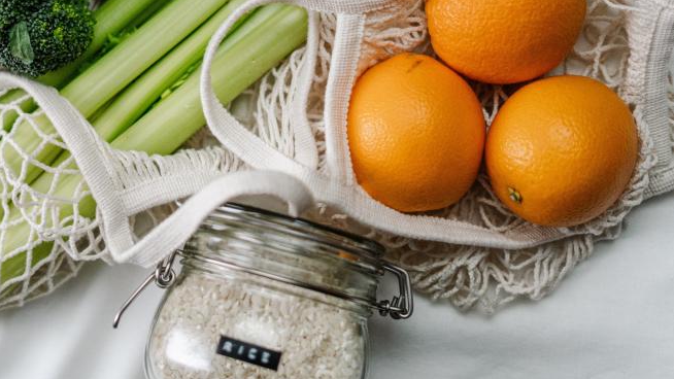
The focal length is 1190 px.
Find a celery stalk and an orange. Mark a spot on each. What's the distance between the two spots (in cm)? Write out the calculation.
Celery stalk: at (142, 135), depth ≈ 61.8 cm
Orange: at (505, 13), depth ≈ 55.8 cm
Difference across the image ≈ 18.4 cm
Depth difference = 61.8 − 55.8 = 6.0 cm
Straight-line distance = √(difference across the image² + depth difference²) = √(18.4² + 6.0²) = 19.4 cm
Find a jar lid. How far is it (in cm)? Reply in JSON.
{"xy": [293, 254], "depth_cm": 57.1}
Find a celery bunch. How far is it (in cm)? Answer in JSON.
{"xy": [118, 112], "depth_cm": 62.4}
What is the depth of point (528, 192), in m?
0.56
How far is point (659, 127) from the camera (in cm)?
59.2
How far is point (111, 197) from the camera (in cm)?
59.5
